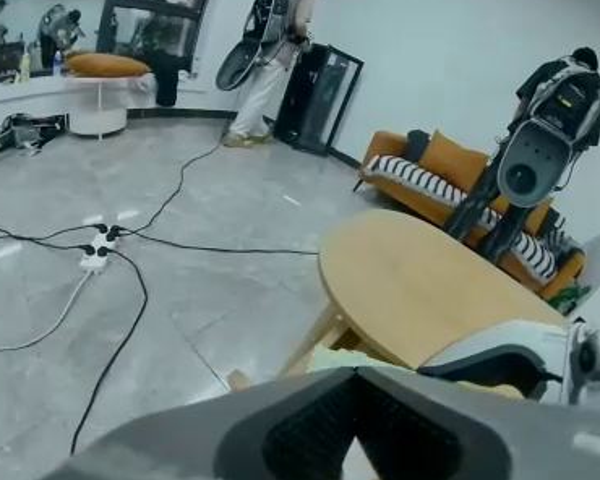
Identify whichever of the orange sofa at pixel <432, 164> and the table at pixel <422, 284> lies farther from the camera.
The orange sofa
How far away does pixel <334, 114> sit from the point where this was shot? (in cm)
236.7 cm
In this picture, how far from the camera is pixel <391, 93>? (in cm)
202.8 cm
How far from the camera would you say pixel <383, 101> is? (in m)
2.104 m
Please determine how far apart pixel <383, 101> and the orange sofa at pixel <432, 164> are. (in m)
0.871 m
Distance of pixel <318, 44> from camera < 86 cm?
Nope
